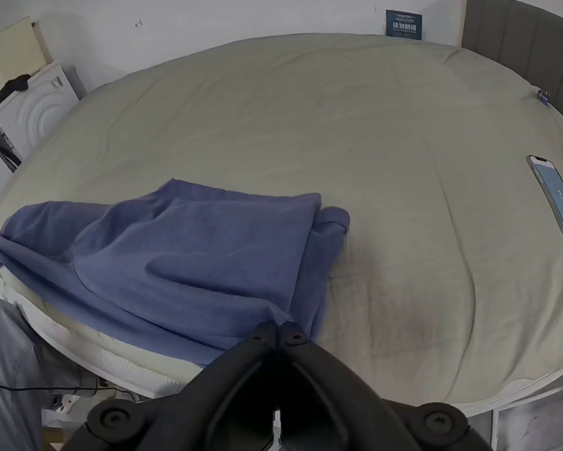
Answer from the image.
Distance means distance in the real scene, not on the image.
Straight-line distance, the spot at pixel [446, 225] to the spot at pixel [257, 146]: 22.9 centimeters.
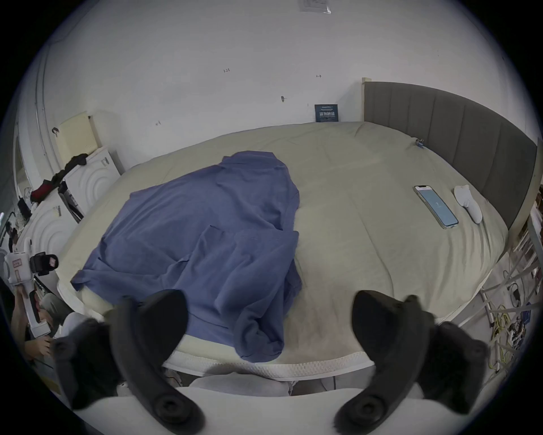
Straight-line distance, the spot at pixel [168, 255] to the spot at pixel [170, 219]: 11.7 centimeters.
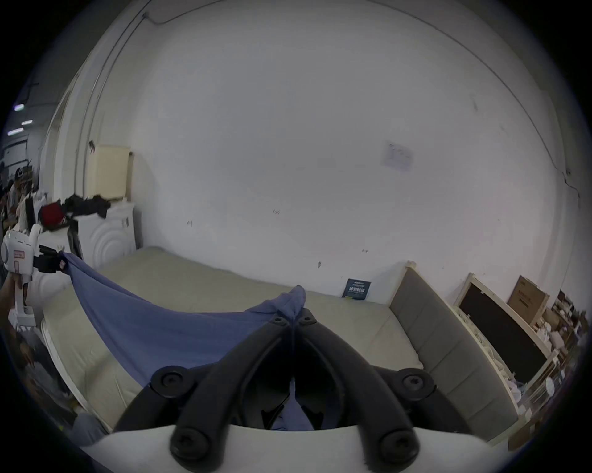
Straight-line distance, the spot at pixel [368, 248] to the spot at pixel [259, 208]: 73.7 centimeters.
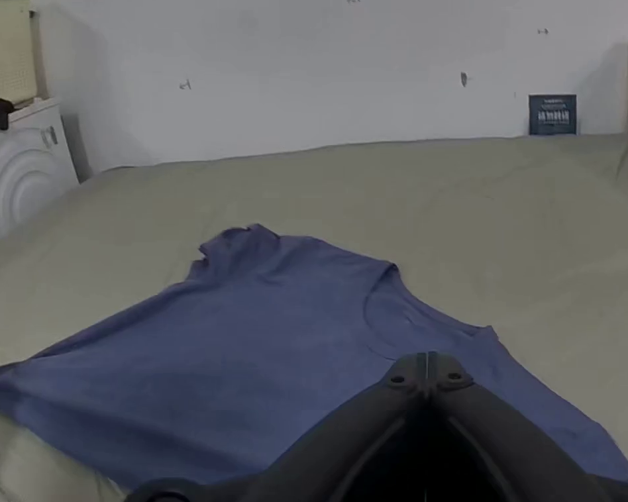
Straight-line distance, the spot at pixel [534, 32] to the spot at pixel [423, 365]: 122.7 centimeters.
